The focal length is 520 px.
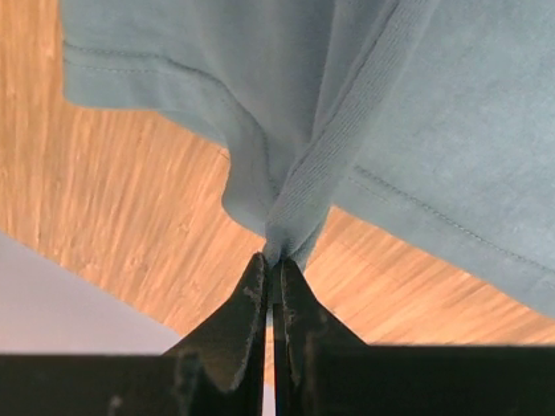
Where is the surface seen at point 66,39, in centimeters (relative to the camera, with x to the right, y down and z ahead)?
(-8.2, -6.6, 20.2)

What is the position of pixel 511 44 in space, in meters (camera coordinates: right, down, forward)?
(0.069, -0.048, 0.150)

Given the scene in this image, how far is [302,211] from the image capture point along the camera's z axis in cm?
15.8

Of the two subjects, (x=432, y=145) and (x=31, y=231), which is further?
(x=31, y=231)

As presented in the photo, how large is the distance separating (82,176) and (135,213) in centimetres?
3.3

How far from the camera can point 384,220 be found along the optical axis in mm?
216

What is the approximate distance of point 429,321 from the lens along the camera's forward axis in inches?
9.95

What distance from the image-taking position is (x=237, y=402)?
4.5cm

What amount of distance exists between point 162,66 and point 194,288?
0.149 meters

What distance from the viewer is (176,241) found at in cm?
28.3

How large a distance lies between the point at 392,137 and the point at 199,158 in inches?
3.45

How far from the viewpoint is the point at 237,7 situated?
6.70 inches

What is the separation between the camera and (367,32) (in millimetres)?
157

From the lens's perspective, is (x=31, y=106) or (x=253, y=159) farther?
(x=31, y=106)

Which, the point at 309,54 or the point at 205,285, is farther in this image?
the point at 205,285

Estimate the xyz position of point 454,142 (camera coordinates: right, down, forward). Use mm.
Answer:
(63, -23, 182)

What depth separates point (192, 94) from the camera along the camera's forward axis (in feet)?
0.680

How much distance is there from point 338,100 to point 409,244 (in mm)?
81

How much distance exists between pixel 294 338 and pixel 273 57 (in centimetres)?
11.5

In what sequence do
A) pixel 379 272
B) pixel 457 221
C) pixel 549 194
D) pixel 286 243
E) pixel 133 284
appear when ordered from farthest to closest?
1. pixel 133 284
2. pixel 379 272
3. pixel 457 221
4. pixel 549 194
5. pixel 286 243

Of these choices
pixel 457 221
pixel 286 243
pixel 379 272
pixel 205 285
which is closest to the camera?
pixel 286 243

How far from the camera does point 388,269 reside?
0.237 metres

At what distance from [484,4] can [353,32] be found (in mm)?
39
